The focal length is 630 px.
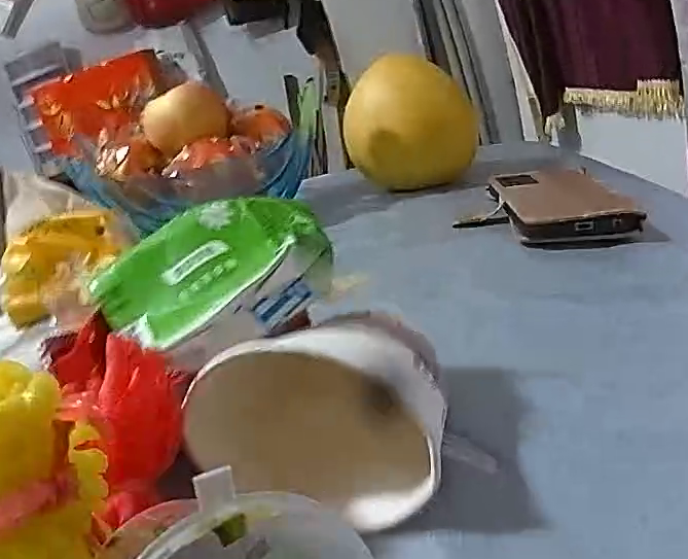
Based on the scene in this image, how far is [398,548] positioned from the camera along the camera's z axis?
0.17 meters

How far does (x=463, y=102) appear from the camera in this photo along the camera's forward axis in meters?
0.59

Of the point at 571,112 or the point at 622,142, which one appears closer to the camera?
the point at 622,142

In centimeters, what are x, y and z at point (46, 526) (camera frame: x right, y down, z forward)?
(-4.5, 3.6, 8.3)

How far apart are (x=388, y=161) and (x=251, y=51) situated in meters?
2.01

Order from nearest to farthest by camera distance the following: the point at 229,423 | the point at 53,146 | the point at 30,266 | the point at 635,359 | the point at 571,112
the point at 229,423 → the point at 635,359 → the point at 30,266 → the point at 571,112 → the point at 53,146

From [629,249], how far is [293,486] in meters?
0.28

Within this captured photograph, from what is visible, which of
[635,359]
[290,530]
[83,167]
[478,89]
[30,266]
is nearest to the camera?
[290,530]

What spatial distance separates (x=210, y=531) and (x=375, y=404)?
0.322 ft

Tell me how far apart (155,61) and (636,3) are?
1869mm

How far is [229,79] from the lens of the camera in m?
2.42

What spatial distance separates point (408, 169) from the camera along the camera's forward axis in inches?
23.01

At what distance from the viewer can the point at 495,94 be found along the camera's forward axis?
2210mm

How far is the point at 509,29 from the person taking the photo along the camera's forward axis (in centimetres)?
108.4

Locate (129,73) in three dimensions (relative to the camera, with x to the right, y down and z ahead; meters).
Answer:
(-0.697, -0.751, 2.051)

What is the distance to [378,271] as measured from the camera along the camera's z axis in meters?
0.41

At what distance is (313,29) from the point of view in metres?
2.31

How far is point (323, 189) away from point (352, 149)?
0.10 m

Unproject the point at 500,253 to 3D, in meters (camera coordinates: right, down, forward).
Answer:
(0.099, -0.020, 0.396)

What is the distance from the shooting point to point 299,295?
8.49 inches

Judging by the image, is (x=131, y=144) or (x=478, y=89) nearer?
(x=131, y=144)

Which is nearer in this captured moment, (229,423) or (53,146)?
(229,423)

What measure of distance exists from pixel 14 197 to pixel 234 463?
0.42m
